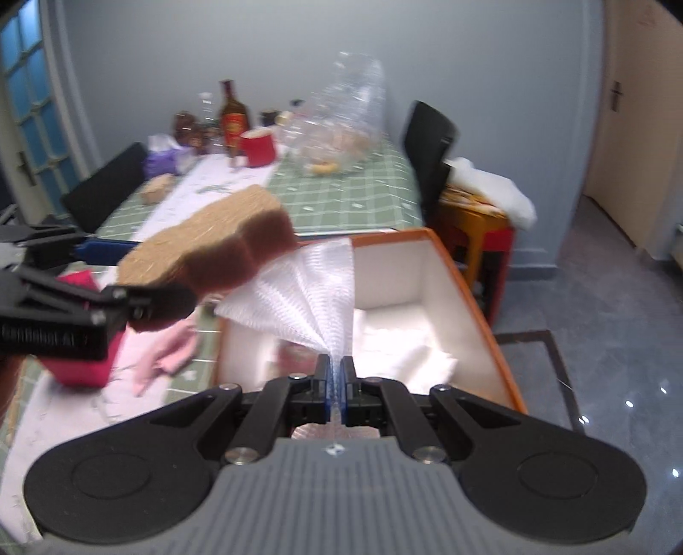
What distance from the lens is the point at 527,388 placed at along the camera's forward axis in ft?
3.393

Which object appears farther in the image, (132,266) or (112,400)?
(112,400)

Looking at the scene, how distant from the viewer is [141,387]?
34.8 cm

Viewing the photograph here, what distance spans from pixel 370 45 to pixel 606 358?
1.572 meters

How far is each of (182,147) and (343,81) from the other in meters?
0.546

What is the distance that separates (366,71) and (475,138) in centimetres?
47.6

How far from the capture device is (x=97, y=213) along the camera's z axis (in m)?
0.739

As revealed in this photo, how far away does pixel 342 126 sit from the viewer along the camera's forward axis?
66.5cm

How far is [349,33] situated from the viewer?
78.1 cm

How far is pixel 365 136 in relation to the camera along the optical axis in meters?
0.686

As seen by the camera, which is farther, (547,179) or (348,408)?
(547,179)

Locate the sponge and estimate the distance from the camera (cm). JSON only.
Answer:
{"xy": [209, 252], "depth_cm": 16.2}

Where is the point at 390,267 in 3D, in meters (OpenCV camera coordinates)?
(0.063, -0.024, 0.370)

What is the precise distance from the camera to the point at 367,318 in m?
0.404

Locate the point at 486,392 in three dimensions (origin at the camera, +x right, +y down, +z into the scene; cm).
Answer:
(12.1, 8.4, 23.0)

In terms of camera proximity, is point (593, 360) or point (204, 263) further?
point (593, 360)

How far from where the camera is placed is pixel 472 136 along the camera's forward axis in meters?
1.005

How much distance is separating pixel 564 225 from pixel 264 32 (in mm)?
1486
